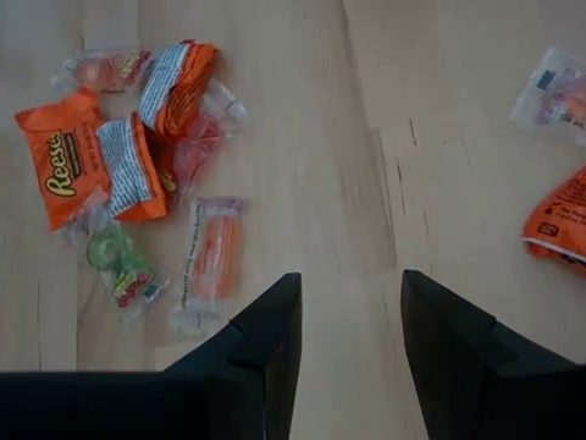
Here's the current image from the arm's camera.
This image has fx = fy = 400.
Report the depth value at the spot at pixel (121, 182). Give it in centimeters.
About 21.9 centimeters.

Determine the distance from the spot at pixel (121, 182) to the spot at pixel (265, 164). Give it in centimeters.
About 7.9 centimeters.

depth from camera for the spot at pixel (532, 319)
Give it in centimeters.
About 16.0 centimeters.

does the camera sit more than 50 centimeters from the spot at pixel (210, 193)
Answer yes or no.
No.

